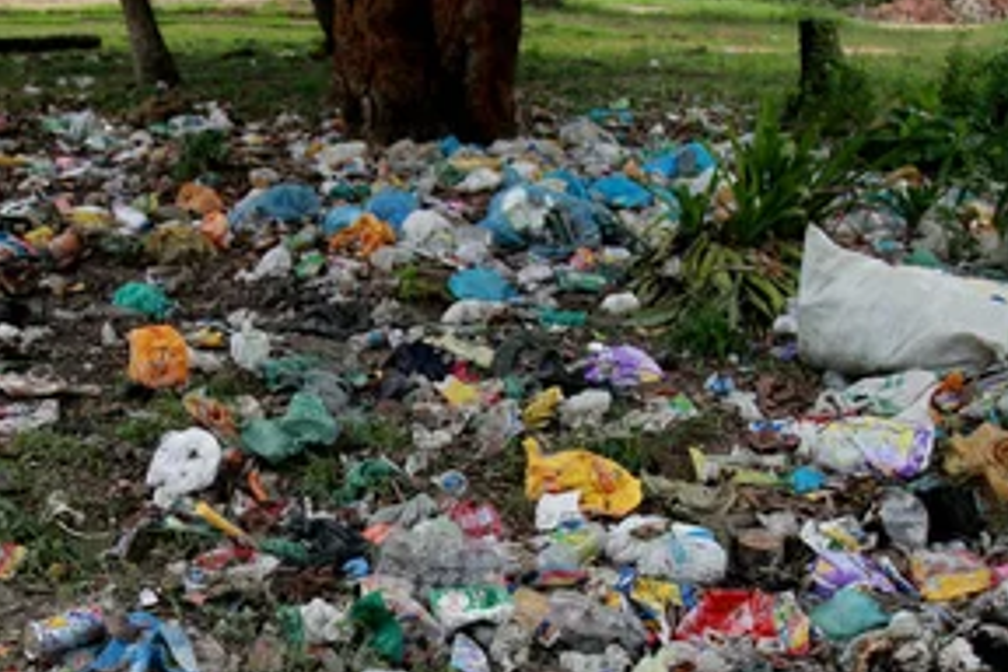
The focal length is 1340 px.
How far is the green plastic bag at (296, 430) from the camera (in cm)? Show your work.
Edges: (247, 453), (328, 404)
Actual span ~ 29.2 cm
Span in pixels = sqrt((328 - 247)**2 + (453 - 404)**2) = 95 px
Distance from the camera = focal length * actual span / span in pixels = 1340 * 29.2 / 95 = 411.9 cm
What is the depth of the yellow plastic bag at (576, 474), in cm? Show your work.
Edges: (524, 466), (644, 498)
Actual span ~ 35.9 cm
Span in pixels = sqrt((644 - 524)**2 + (498 - 466)**2) = 124 px
Distance from the camera = focal length * actual span / span in pixels = 1340 * 35.9 / 124 = 388.0 cm
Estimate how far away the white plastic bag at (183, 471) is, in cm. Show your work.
Edges: (178, 429), (178, 504)
Actual span ~ 21.6 cm
Span in pixels = 504 - 429 = 75 px
Distance from the camera = focal length * actual span / span in pixels = 1340 * 21.6 / 75 = 385.9 cm
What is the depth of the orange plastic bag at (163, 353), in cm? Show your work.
Edges: (158, 324), (158, 390)
Actual span ~ 23.0 cm
Span in pixels = 390 - 324 = 66 px
Distance from the camera = focal length * actual span / span in pixels = 1340 * 23.0 / 66 = 467.0 cm
